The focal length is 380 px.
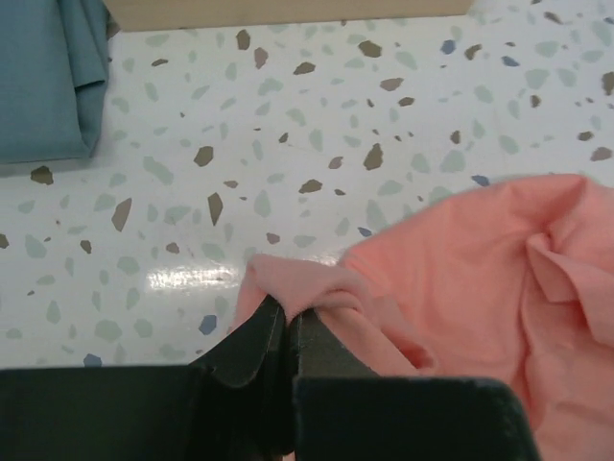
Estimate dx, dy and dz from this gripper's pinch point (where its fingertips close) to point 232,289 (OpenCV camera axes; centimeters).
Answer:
(-5.4, 1.8, 13.9)

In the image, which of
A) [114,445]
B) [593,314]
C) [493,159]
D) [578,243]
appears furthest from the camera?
[493,159]

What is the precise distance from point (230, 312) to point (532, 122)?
0.301 m

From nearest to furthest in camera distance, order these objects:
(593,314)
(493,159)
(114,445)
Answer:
(114,445), (593,314), (493,159)

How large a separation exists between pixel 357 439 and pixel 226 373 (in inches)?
1.78

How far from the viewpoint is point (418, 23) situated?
0.336 metres

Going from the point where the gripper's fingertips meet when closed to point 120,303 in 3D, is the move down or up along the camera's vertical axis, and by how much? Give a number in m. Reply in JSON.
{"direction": "down", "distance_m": 0.029}

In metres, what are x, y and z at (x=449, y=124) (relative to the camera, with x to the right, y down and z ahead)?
(0.117, -0.093, 0.319)

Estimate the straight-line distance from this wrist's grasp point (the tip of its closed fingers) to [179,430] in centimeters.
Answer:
11.6

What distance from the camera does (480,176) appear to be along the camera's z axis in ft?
1.020

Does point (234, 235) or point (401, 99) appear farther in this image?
point (401, 99)

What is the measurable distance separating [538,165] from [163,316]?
1.080 ft

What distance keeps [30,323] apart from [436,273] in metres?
0.309

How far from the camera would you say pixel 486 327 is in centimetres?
27.8

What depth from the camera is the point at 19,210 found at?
0.960 feet

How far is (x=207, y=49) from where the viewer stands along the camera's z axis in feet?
1.062

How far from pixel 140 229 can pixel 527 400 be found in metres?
0.316

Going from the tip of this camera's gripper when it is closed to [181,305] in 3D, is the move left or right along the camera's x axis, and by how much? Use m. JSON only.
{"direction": "left", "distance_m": 0.092}

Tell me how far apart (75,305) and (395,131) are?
29.0 centimetres

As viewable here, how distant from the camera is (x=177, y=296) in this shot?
285mm

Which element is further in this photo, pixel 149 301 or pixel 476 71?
pixel 476 71

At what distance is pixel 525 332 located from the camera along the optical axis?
27.5 centimetres

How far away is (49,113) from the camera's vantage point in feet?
0.876

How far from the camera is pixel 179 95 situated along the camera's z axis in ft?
1.034

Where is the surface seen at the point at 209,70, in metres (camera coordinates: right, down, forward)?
(-0.089, -0.140, 0.320)

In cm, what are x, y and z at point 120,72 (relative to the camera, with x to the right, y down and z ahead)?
(-16.5, -13.8, 31.7)
